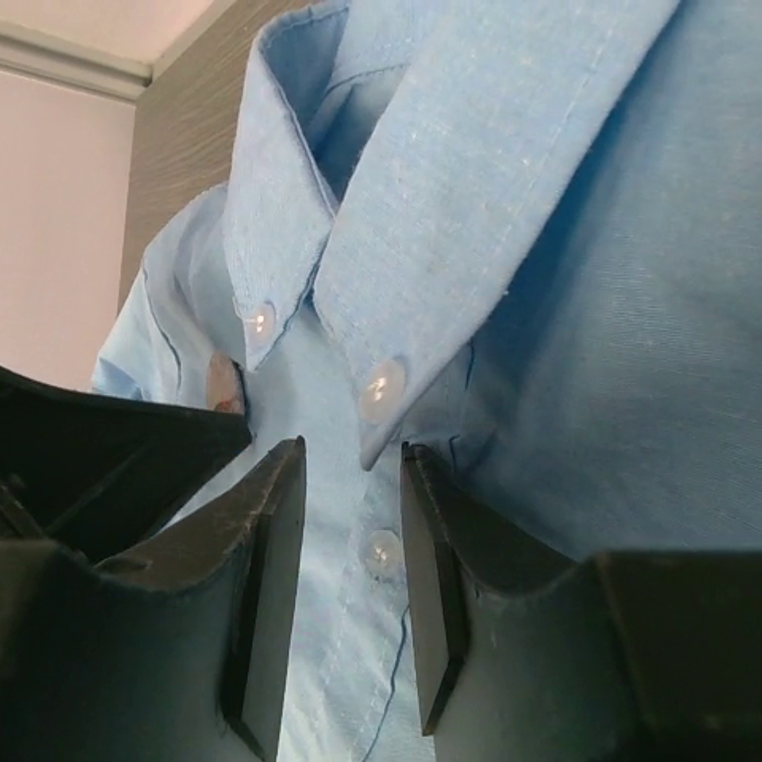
(1) Which would be the incorrect pick if the instruction was 'take the one on the left in this view', the white shirt button seen at (381, 396) or the collar seen at (505, 96)? Answer in JSON.
Solution: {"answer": "the collar"}
(2) Compared with the white shirt button seen at (381, 396), does the collar seen at (505, 96) have more room between it and the photo's top edge? Answer in JSON.
Solution: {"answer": "no"}
(3) If a tool sweeps the white shirt button seen at (381, 396) leftward in the camera image, does the white shirt button seen at (381, 396) get closer to the collar seen at (505, 96)? Answer in JSON.
Solution: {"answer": "no"}
